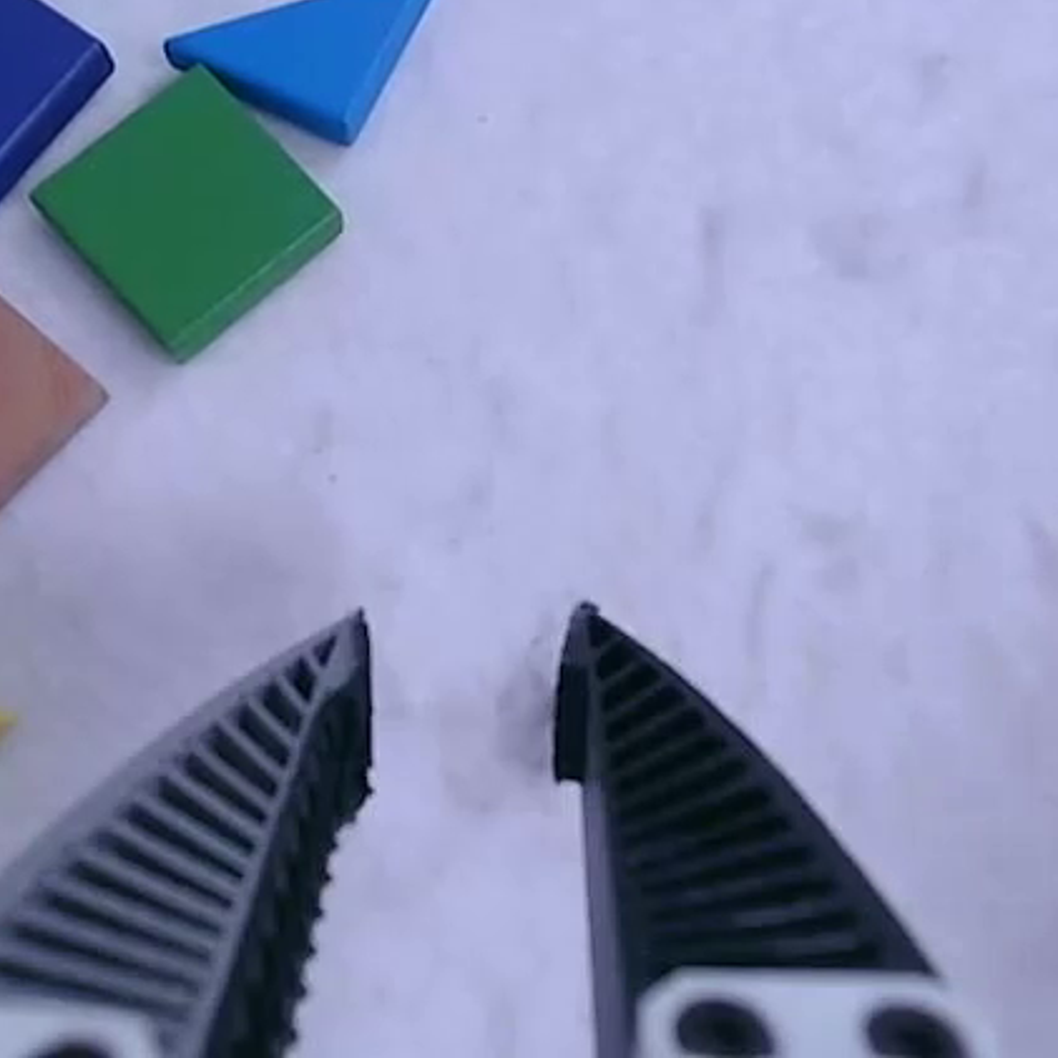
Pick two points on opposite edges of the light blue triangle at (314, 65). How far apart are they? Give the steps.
True size: about 2.6 cm
Endpoints: (297, 2), (337, 145)
Apparent size = sqrt((337 - 297)^2 + (145 - 2)^2) = 148 px
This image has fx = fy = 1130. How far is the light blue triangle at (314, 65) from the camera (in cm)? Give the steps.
Depth = focal length * true size / apparent size = 1130 * 2.6 / 148 = 19.9 cm
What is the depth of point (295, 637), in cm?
17.6
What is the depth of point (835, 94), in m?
0.197
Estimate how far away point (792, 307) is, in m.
0.188
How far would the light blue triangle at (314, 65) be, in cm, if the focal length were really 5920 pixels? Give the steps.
Depth = focal length * true size / apparent size = 5920 * 2.6 / 148 = 104.0 cm
